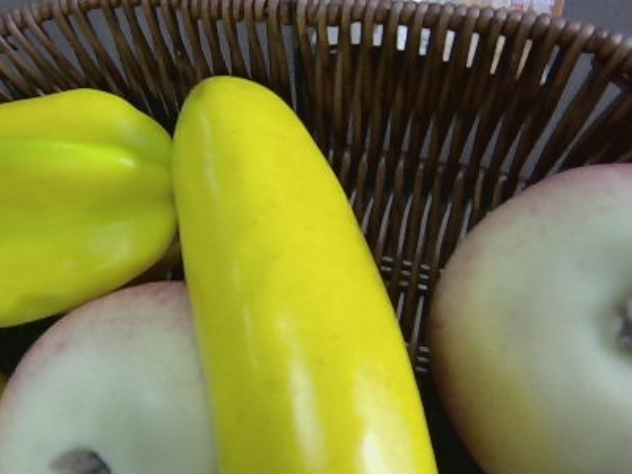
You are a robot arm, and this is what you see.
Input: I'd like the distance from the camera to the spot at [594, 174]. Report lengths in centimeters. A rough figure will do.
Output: About 16cm
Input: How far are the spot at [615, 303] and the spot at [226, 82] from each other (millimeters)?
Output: About 96mm
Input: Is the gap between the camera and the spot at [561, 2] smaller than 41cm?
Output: Yep
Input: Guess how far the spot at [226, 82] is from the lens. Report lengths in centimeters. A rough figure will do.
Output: About 17cm
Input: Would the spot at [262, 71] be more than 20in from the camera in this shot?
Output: Nope
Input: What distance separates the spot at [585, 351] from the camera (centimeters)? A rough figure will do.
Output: About 14cm
